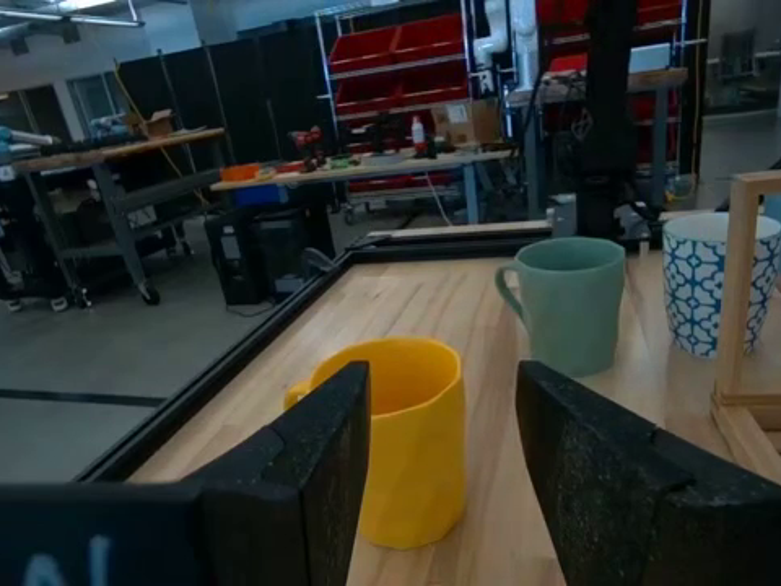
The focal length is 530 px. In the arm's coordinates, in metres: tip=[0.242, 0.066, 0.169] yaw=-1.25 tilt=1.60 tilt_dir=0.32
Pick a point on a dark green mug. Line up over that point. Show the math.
Dark green mug: pixel (570, 305)
Spot straight below the gripper: below the image
Gap right in the image ~ 0.105 m
Gap up in the image ~ 0.294 m
Image right, in the arm's axes = (cos(yaw), sin(yaw)) = (cos(-1.25), sin(-1.25)) = (0.315, -0.949)
Image up, in the arm's axes = (-sin(yaw), cos(yaw)) = (0.949, 0.315)
Move = gap right * image right + gap up * image up = 0.105 * (0.315, -0.949) + 0.294 * (0.949, 0.315) = (0.312, -0.007) m
New position = tip + move = (0.242, 0.066) + (0.312, -0.007) = (0.554, 0.059) m
Length of the move = sqrt(0.312**2 + (-0.007)**2) = 0.312 m
Lined up to begin with (within 0.02 m)? 0.312 >= 0.02, so no
